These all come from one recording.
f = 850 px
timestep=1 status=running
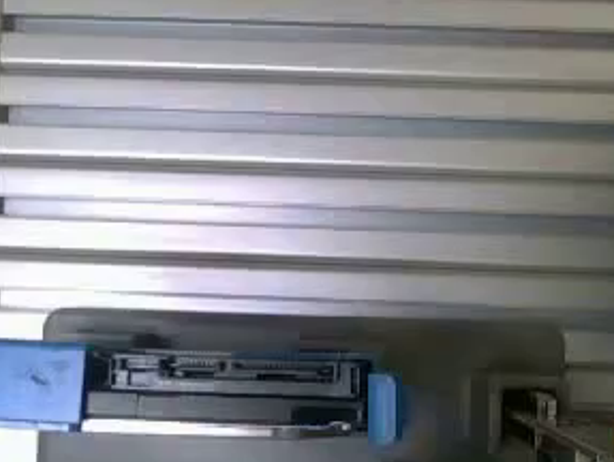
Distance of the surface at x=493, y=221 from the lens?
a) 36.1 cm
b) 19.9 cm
a) 36.1 cm
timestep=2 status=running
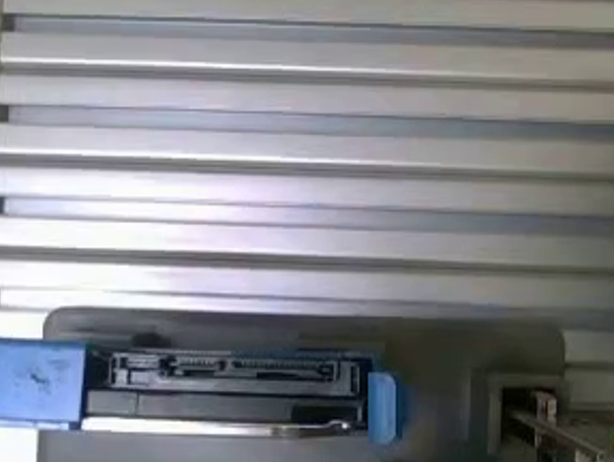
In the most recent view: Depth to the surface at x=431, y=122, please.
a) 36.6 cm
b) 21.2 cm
a) 36.6 cm
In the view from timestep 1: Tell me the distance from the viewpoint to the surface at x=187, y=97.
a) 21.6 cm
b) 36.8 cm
b) 36.8 cm
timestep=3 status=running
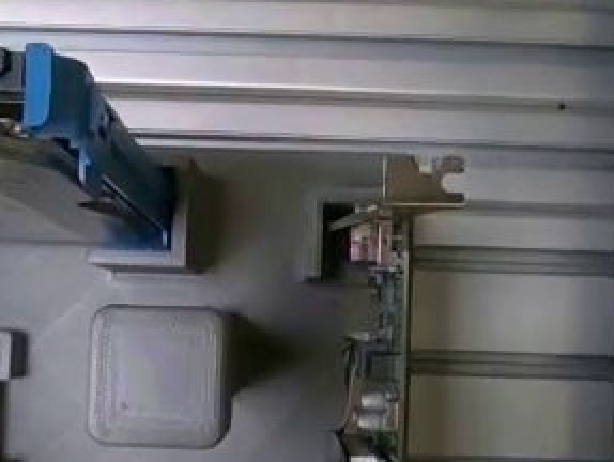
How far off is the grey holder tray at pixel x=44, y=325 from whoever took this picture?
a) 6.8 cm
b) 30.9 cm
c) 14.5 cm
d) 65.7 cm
b) 30.9 cm
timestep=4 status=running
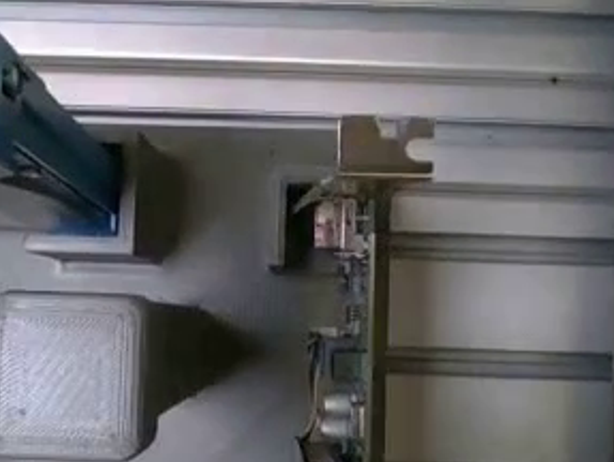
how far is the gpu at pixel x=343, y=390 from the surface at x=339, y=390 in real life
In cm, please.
0.1 cm
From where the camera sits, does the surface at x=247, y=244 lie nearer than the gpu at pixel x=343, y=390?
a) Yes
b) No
b) No
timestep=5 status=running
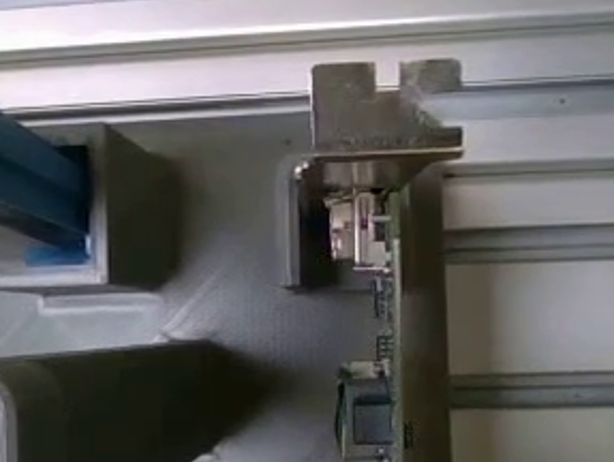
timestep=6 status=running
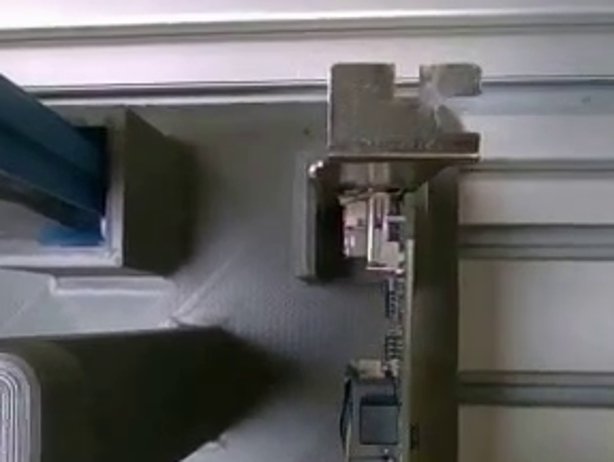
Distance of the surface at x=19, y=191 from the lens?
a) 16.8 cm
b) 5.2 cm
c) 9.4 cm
a) 16.8 cm
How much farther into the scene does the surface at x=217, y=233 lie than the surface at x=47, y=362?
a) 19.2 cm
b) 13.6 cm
b) 13.6 cm
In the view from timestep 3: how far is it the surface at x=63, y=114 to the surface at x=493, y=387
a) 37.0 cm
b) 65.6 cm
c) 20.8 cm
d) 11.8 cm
c) 20.8 cm
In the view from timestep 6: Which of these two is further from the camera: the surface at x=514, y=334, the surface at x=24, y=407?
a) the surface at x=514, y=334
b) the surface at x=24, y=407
a) the surface at x=514, y=334
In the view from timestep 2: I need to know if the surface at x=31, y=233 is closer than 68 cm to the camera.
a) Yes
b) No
a) Yes
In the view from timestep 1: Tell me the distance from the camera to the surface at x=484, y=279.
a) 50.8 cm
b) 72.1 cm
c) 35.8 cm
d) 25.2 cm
c) 35.8 cm
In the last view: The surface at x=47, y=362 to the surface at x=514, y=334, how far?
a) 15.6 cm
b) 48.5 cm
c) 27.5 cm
a) 15.6 cm
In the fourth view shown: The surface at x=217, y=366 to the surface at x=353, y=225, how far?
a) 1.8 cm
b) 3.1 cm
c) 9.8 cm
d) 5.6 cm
c) 9.8 cm
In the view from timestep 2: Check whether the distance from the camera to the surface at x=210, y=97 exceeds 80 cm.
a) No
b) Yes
a) No
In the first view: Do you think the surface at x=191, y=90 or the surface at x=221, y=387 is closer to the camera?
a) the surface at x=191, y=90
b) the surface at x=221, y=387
b) the surface at x=221, y=387
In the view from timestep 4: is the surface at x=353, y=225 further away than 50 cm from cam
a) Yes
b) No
b) No
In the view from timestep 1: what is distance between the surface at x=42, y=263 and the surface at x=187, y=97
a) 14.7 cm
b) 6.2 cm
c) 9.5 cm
c) 9.5 cm
